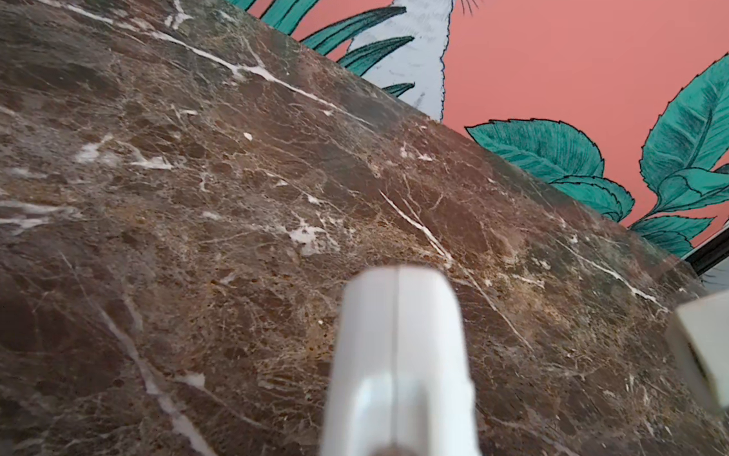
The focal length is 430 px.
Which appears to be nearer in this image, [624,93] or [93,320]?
[93,320]

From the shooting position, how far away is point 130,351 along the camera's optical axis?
0.189m

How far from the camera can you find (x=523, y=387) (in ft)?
0.952

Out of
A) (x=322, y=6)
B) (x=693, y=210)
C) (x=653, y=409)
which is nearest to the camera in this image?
(x=653, y=409)

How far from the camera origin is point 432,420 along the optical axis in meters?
0.065

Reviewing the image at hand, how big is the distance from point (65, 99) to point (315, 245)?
0.150 meters

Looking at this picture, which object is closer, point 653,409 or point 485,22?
point 653,409

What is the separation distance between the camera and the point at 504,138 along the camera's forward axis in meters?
0.582

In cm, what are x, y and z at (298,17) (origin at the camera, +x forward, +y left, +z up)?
(47.7, 6.3, 19.8)

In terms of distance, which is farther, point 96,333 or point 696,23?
point 696,23

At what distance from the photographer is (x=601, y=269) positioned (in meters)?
0.486

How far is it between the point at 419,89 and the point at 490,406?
37.4 cm

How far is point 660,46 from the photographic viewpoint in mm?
513

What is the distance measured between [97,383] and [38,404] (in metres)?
0.018

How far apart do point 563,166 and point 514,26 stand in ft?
0.705

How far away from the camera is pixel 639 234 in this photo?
2.133 feet

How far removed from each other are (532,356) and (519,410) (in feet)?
0.180

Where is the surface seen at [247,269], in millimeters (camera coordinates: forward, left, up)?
(245, 62, -22)

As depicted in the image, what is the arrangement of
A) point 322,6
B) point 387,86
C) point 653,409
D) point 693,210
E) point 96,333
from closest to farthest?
point 96,333
point 653,409
point 322,6
point 387,86
point 693,210

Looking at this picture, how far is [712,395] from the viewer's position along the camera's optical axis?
0.389 ft

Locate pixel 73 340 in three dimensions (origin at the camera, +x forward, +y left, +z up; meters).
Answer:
(0.183, 0.113, -0.043)

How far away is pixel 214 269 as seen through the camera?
23.4cm

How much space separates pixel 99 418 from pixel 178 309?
0.177 ft
